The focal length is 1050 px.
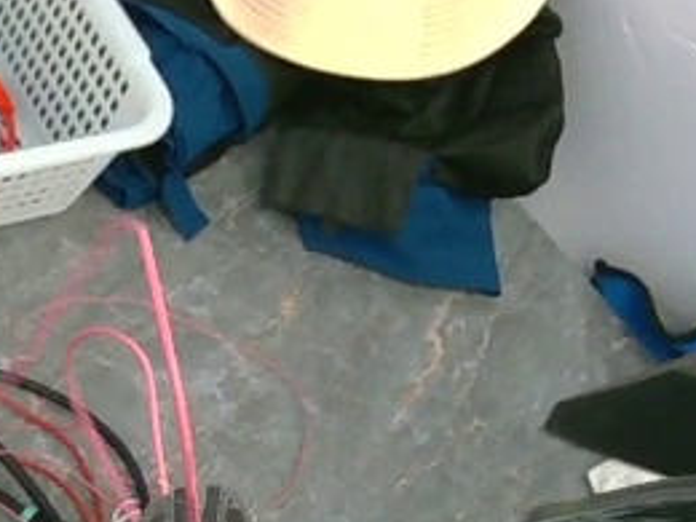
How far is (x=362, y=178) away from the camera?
0.734 m

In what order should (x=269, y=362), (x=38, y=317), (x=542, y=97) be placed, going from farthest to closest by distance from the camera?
(x=542, y=97)
(x=269, y=362)
(x=38, y=317)

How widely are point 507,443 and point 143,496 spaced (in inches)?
10.67

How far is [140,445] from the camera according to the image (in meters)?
0.590

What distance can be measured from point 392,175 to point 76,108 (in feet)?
0.707

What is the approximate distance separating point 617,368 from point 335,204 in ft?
0.834

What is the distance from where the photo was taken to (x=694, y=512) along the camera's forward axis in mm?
281

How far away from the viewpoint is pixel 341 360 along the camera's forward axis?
700 millimetres

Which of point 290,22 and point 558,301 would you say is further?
point 558,301

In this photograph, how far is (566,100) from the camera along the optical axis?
0.891 metres

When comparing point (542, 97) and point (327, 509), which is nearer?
point (327, 509)

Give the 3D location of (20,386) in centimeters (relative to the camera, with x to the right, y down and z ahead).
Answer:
(-18.6, 7.1, 57.7)

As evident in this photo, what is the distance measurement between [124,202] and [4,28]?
14.4cm

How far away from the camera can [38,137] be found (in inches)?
26.78

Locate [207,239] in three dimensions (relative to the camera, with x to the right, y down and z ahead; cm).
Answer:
(-9.6, -1.4, 71.5)

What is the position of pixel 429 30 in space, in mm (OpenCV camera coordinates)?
(53, -155, 752)

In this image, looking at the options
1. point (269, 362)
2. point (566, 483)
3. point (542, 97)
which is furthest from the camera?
point (542, 97)

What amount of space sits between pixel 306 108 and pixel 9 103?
0.208 meters

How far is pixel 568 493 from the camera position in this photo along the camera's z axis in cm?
71.3

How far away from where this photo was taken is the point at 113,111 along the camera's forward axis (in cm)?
63.1

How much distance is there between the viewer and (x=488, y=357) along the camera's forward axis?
0.763 m

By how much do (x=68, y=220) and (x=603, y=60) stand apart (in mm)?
440

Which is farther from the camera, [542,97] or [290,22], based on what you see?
[542,97]
